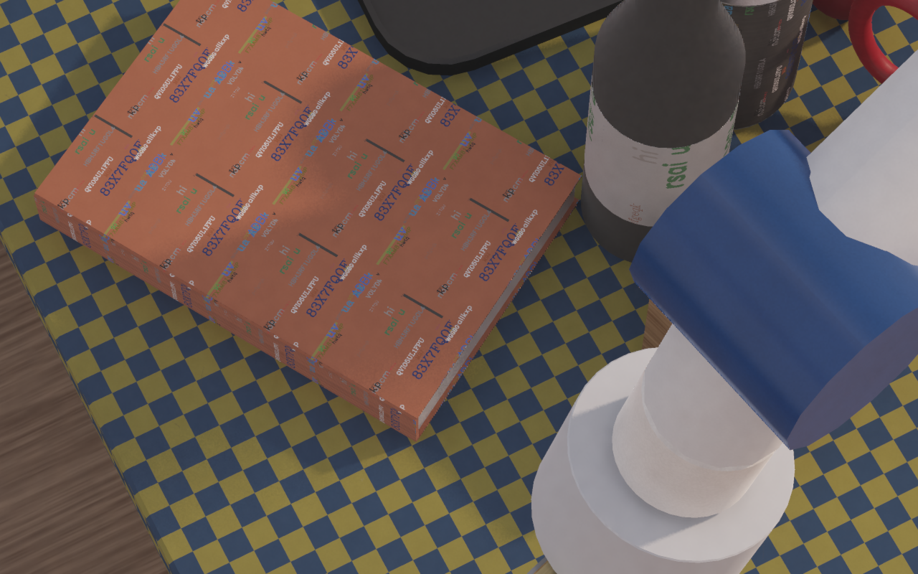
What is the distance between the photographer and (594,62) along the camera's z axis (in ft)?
4.109

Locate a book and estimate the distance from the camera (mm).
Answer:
(310, 203), 1347 mm

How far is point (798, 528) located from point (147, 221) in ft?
0.999

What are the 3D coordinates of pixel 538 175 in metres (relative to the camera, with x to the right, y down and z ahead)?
(0.034, -0.048, 1.353)

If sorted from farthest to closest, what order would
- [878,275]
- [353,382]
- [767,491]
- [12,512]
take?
[12,512]
[353,382]
[767,491]
[878,275]

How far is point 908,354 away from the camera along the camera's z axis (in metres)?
0.876

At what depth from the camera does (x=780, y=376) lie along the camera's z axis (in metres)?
0.842

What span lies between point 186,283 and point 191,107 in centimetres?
8.3

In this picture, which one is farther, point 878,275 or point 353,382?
point 353,382

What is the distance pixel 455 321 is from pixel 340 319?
0.158 ft

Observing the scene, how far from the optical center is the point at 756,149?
0.857m

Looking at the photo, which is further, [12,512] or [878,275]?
[12,512]

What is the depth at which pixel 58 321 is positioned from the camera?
1.352 metres

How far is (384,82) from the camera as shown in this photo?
1370 mm

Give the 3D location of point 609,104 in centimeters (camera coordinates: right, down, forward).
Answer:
(6.0, -7.2, 125.0)

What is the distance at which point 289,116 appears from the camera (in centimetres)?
136.4

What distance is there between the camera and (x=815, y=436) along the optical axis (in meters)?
0.875

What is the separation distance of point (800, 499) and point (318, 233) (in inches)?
9.17
